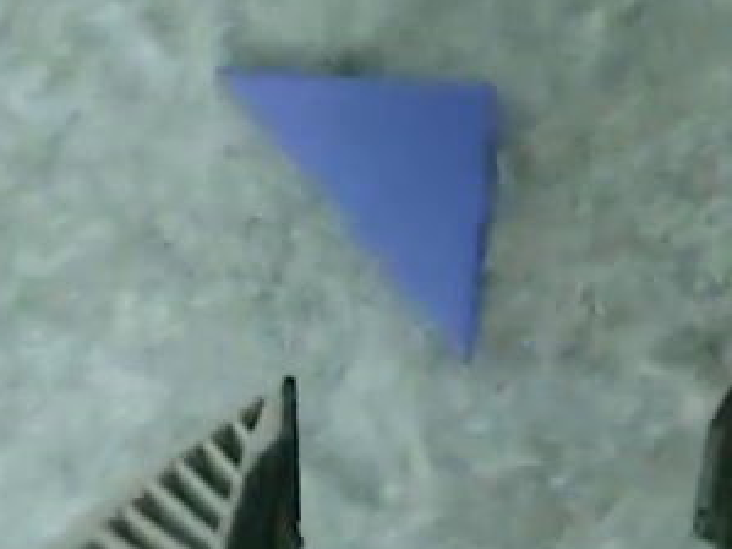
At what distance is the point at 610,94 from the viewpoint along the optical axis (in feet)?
0.645

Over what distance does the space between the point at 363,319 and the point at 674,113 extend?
67 millimetres

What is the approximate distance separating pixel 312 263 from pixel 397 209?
0.021m

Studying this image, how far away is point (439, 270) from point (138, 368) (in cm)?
5.8

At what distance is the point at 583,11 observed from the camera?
0.196 m

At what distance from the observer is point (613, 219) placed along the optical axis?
0.649ft

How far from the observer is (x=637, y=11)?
0.195m

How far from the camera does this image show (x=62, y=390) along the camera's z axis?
204mm

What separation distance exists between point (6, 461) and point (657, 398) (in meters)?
0.119

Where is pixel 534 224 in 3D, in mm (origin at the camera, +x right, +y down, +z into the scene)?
(31, -9, 199)

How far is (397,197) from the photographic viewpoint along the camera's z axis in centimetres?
18.9

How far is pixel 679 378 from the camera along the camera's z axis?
0.200m

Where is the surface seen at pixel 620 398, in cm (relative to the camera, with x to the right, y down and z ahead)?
(4.7, 2.3, 20.0)

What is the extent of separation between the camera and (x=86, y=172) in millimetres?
202

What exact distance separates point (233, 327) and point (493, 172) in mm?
55

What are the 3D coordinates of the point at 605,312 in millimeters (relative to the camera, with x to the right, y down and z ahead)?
(44, 7, 199)

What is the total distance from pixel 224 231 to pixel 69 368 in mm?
38

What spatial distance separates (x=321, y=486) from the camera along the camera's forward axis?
0.669ft
